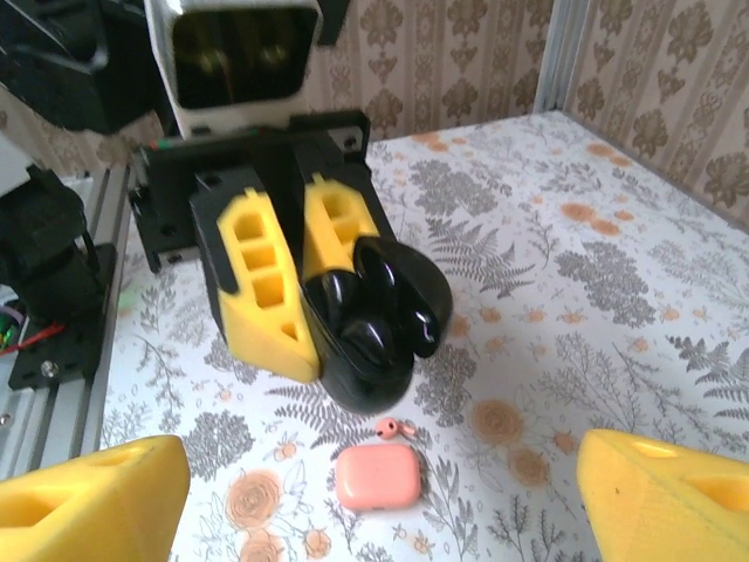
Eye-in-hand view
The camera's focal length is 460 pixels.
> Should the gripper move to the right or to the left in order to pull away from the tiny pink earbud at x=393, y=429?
Left
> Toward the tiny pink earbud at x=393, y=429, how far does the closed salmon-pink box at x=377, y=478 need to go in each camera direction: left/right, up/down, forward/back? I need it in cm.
1.3 cm right; 2.2 cm up; 3.9 cm forward
